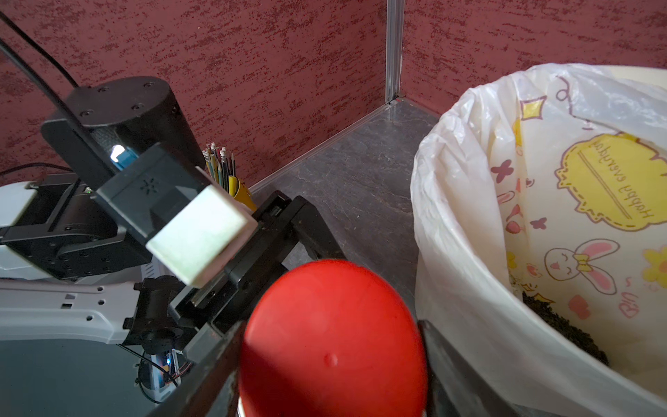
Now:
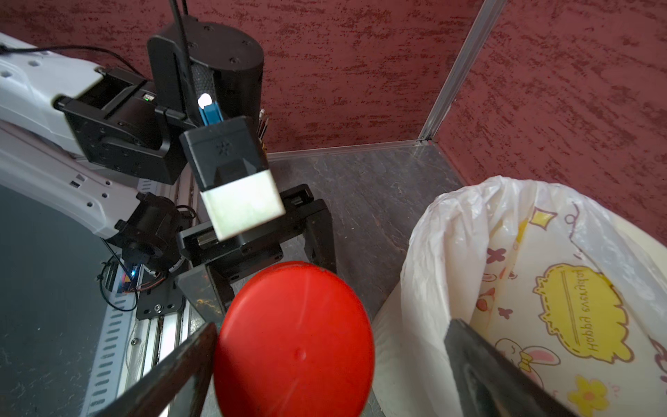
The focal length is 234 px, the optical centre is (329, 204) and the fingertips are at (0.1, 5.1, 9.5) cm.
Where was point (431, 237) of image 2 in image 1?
[424, 183]
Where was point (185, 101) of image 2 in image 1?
[111, 170]
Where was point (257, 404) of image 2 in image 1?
out of view
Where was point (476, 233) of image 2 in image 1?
[470, 157]
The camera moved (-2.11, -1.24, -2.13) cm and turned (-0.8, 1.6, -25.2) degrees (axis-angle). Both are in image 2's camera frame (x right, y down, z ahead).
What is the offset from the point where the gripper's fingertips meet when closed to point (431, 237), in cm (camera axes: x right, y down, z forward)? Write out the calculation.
Same point in image 1: (424, 183)
Lens distortion: small, but non-square pixels can throw off triangulation
Depth ≈ 19.9 cm
Right of the camera = (x − centre x) × depth ÷ focal length = (431 − 329) × 19.9 ÷ 234 = 8.7 cm
Down from the camera = (y − centre y) × depth ÷ focal length = (237 − 204) × 19.9 ÷ 234 = 2.8 cm
Offset = (right, down, depth) − fingertips = (8.7, 2.8, 19.9) − (0.1, 5.1, 9.5) = (8.6, -2.3, 10.4) cm
Between the fingers? no
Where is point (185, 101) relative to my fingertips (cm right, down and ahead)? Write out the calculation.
Same point in image 1: (111, 170)
Lens distortion: small
Without the rotation = (111, 170) rotated by (0.8, -1.6, 25.2) degrees = (135, 72)
Shift in x = 135 − 185 = -50 px
Pixels from centre = 135 − 329 = -194 px
Depth = (focal length × move right − pixels from centre × move ahead) ÷ shift = (234 × (-2.11) − (-194) × (-2.13)) ÷ (-50) = (-493.74 − 413.22) ÷ (-50) = -906.96 ÷ (-50) = 18.1 cm
Right of the camera ≈ -11.2 cm
Down from the camera ≈ -7.4 cm
Offset = (right, down, depth) − fingertips = (-11.2, -7.4, 18.1) − (0.1, 5.1, 9.5) = (-11.3, -12.5, 8.6) cm
Between the fingers? no
